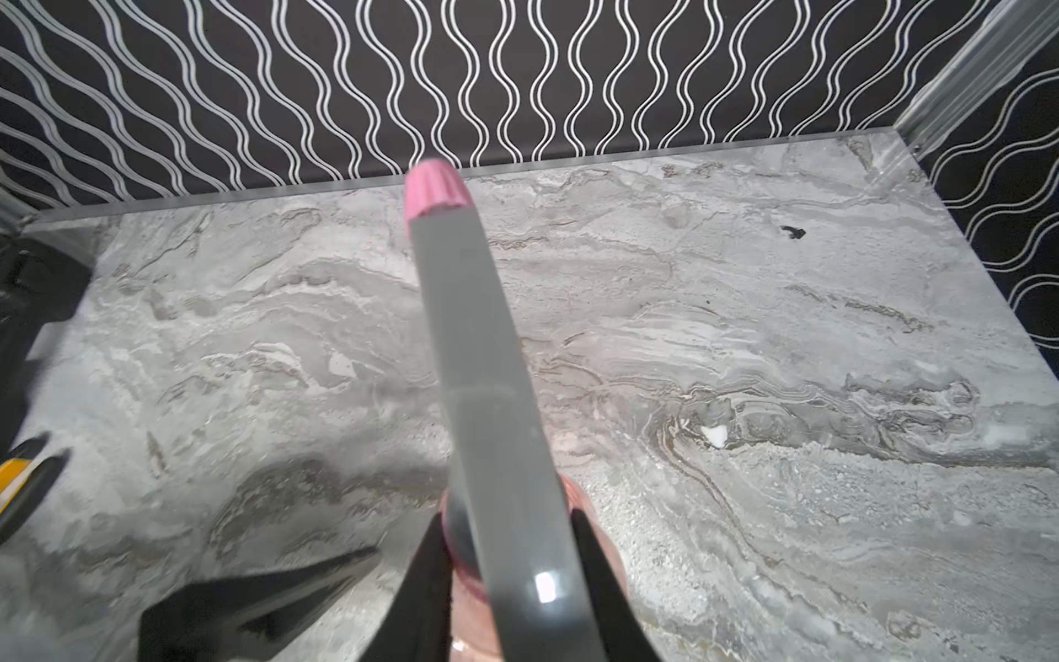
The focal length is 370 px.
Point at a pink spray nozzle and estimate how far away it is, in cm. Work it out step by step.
Position in the image: (436, 189)
Endpoints: (405, 195), (461, 180)
Span in pixels = √((461 - 405)² + (195 - 180)²) = 58 px
True span ≈ 1.4 cm
Depth = focal length · true span / span in pixels = 370 · 1.4 / 58 = 8.9 cm
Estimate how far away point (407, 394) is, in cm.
35.9
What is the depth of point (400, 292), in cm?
40.7
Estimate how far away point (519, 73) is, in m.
0.40
